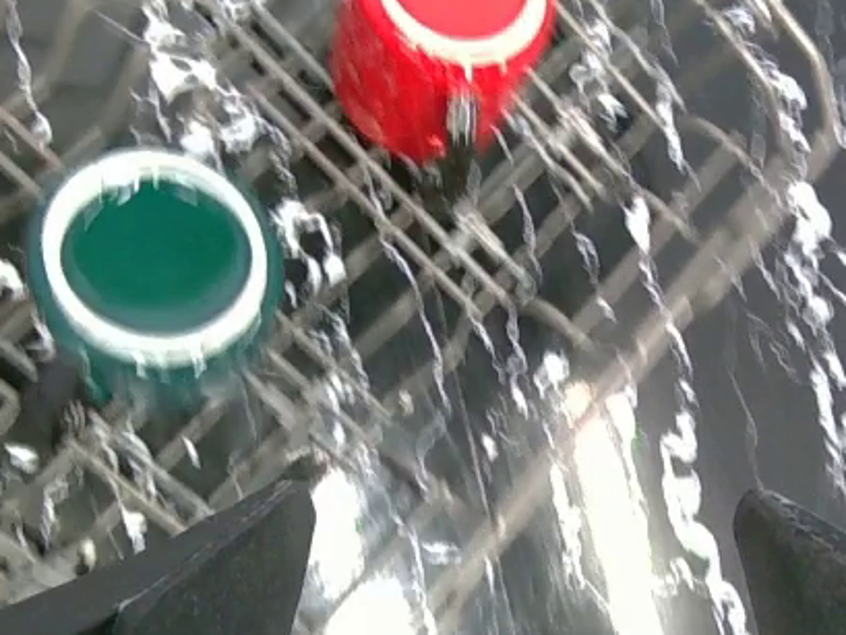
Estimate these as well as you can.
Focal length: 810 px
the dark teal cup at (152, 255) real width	8.0cm
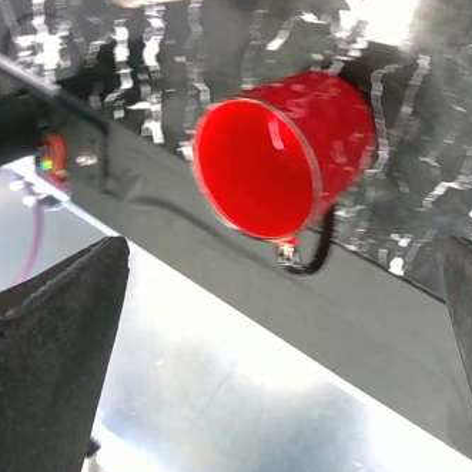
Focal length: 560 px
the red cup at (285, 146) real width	9.4cm
